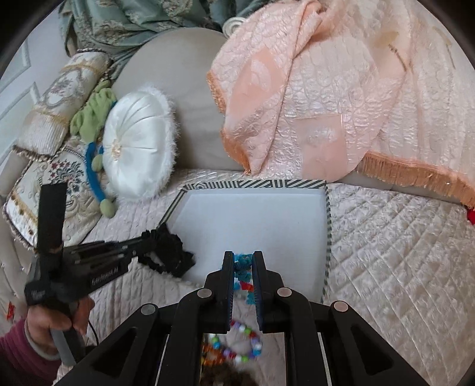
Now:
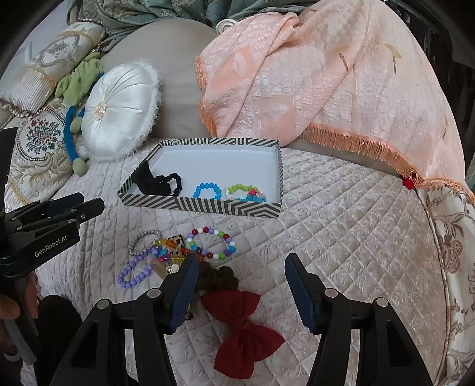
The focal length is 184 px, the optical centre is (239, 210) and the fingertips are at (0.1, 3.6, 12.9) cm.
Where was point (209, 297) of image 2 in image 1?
out of view
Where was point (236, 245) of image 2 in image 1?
[263, 348]
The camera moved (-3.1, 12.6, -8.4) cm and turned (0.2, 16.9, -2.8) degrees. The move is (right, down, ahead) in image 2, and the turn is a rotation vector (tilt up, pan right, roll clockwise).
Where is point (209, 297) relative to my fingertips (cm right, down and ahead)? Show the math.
Match in image 1: out of view, so can't triangulate
Estimated depth ≈ 19.1 cm
Right of the camera ≈ -3.4 cm
Down from the camera ≈ 9.9 cm
From the fingertips = (right, down, depth) - fingertips = (-3.4, 9.9, 19.1) - (0.1, 3.6, 12.9) = (-3.5, 6.3, 6.2) cm
Between the fingers? no
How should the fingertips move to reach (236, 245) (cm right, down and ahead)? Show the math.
Match in image 1: (263, 348)
Lens distortion: too large to triangulate
Estimated depth ≈ 27.5 cm
Right of the camera ≈ -0.4 cm
Down from the camera ≈ 5.4 cm
From the fingertips = (right, down, depth) - fingertips = (-0.4, 5.4, 27.5) - (0.1, 3.6, 12.9) = (-0.5, 1.8, 14.6) cm
Between the fingers? no
